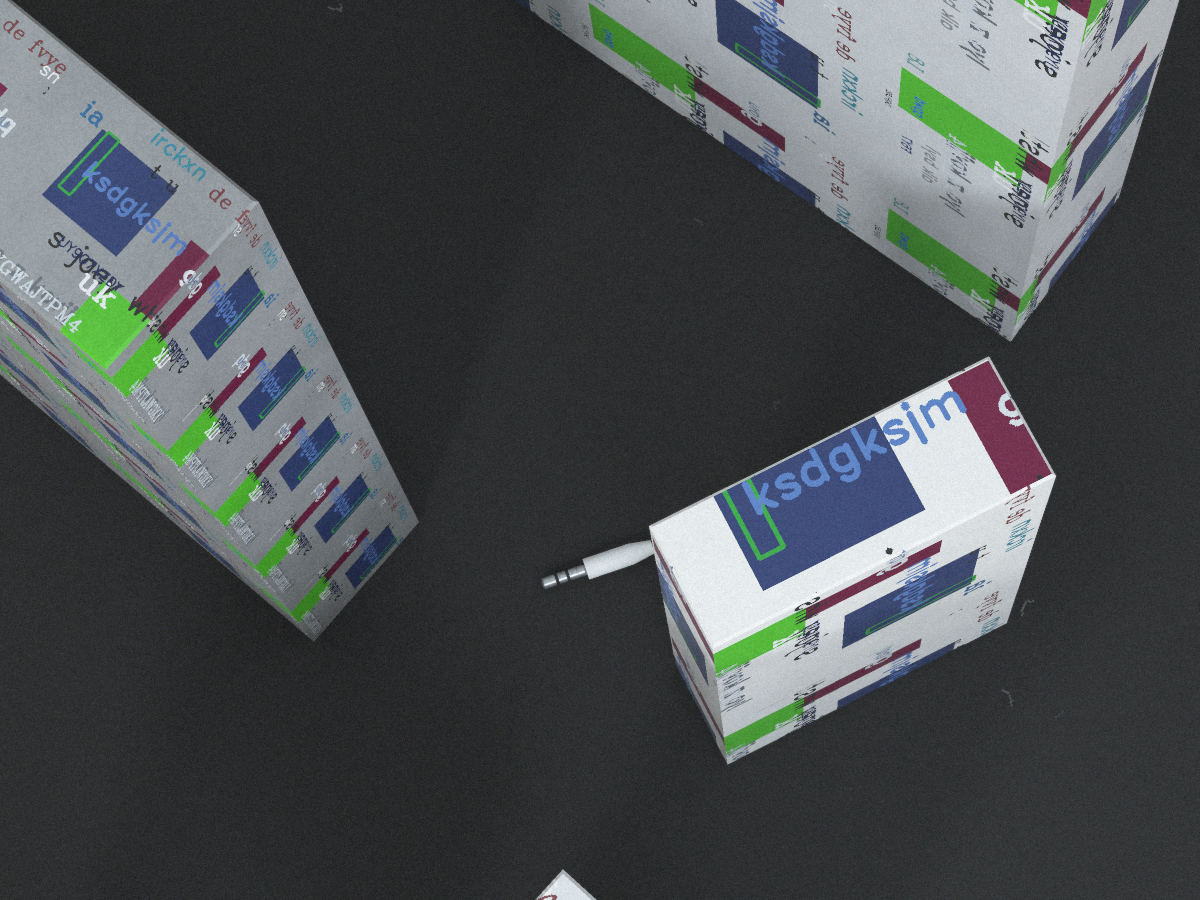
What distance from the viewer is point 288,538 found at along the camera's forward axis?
85.0 cm

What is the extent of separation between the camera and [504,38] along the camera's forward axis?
99.2 centimetres

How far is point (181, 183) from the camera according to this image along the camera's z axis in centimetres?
66.7

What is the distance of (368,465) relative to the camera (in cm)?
86.7

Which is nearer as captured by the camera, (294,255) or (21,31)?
(21,31)

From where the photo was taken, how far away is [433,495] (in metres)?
0.955

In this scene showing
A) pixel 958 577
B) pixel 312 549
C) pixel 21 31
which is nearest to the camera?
pixel 21 31

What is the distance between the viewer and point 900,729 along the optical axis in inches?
36.53

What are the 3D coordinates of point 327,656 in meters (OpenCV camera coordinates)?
(-0.083, 0.063, 0.944)

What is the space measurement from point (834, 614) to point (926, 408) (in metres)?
0.061

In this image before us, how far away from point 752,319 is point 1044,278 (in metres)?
0.093

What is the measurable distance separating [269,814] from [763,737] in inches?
5.95

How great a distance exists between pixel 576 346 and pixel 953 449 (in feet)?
0.741

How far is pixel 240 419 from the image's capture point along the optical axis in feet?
2.464

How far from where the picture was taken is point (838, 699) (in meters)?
0.915

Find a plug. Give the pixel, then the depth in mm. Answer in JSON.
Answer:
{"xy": [603, 563], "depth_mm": 940}

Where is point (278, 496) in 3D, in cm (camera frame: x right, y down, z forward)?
(-8.5, 1.2, 81.7)

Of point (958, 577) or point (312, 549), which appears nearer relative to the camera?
point (958, 577)
